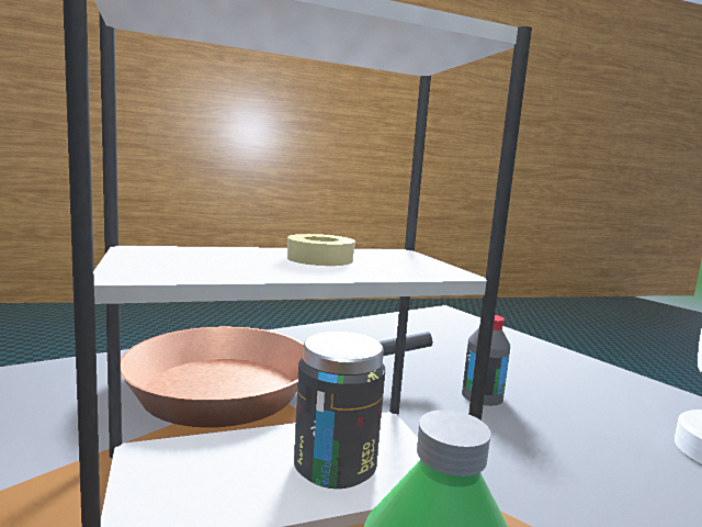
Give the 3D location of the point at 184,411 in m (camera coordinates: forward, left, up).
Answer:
(0.516, 0.178, -0.158)

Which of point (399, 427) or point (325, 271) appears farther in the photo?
point (399, 427)

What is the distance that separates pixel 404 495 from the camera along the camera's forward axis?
0.207m

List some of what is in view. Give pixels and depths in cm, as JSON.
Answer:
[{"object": "pan", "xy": [222, 373], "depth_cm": 66.5}, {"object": "jar", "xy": [339, 408], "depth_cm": 40.8}]

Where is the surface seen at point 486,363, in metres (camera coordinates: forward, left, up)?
(0.409, -0.115, -0.085)

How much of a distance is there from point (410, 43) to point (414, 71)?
0.105m

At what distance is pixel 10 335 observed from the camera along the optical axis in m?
2.431

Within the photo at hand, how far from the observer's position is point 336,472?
418 millimetres

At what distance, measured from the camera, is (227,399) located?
508 mm

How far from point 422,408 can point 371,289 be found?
310mm

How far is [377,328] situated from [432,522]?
731 mm

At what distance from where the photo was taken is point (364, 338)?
18.04 inches

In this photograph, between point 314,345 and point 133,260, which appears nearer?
point 133,260

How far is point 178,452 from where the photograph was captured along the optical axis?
18.29 inches

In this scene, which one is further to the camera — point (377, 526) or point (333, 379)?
point (333, 379)

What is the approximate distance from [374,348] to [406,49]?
0.258m

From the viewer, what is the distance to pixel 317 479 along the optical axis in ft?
1.387

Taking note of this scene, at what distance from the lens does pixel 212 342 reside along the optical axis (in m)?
0.719
